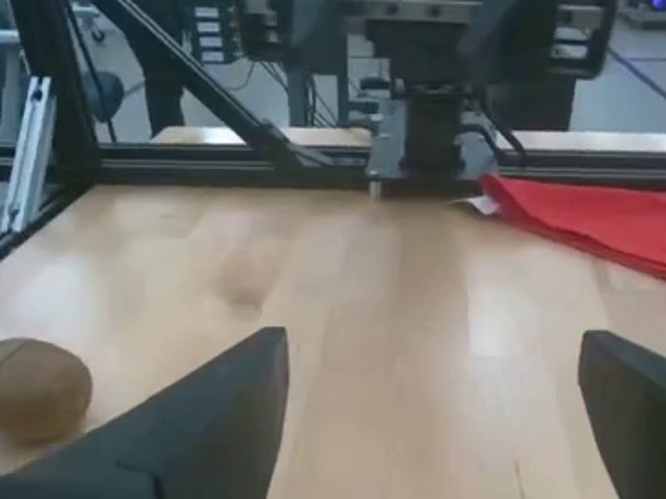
pixel (487,46) z distance from camera (centimeters): 23.2
pixel (312,356) z distance from camera (centimeters): 37.4
pixel (655,288) z distance from camera (centimeters): 41.6
pixel (26,129) z distance from camera (centimeters): 57.3
pixel (389,294) z distance from camera (centimeters): 42.9
